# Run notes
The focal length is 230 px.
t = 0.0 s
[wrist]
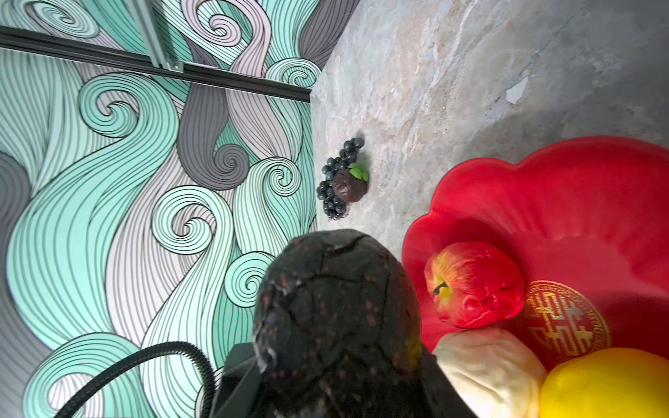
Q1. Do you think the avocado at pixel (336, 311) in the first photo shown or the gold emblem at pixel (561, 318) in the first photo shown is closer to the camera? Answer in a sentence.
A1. The nearer one is the avocado.

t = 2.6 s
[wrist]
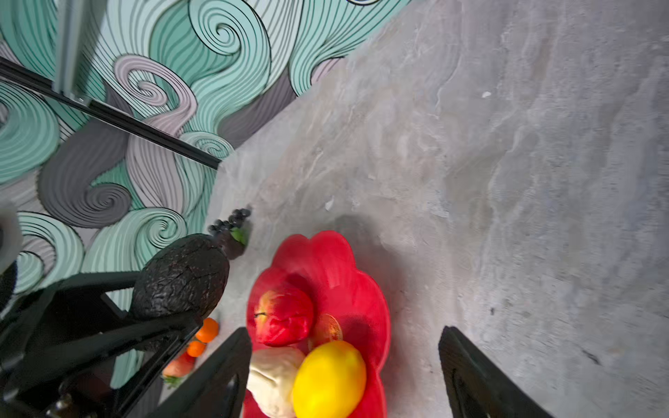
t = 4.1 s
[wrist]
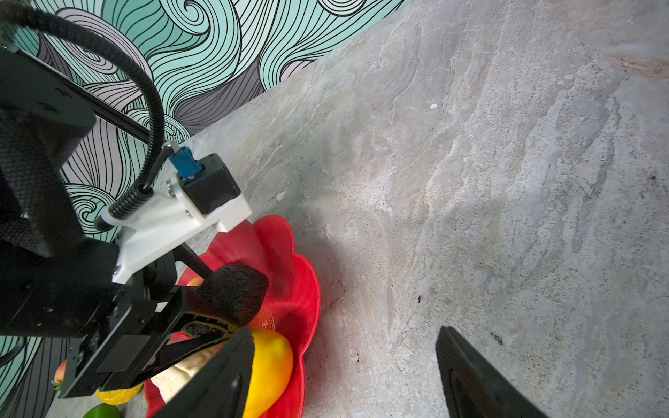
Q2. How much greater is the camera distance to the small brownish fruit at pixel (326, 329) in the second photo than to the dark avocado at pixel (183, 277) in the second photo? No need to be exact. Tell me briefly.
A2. Approximately 14 centimetres.

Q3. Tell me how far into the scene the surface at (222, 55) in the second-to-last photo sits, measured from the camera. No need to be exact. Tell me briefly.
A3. 53 centimetres, roughly.

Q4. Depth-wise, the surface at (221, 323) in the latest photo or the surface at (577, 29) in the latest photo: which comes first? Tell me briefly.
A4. Going with the surface at (221, 323) in the latest photo.

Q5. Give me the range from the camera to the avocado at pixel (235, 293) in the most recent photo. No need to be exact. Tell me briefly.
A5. Depth: 22 centimetres.

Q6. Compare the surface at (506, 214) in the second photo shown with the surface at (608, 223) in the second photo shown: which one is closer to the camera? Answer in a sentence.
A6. The surface at (608, 223) in the second photo shown is in front.

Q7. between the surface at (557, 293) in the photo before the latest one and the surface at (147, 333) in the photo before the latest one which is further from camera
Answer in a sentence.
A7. The surface at (557, 293) in the photo before the latest one lies farther out.

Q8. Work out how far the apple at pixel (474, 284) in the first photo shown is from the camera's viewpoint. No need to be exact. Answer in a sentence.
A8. That's 18 centimetres.

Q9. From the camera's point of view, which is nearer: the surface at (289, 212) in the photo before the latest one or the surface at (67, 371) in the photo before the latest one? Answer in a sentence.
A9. The nearer one is the surface at (67, 371) in the photo before the latest one.

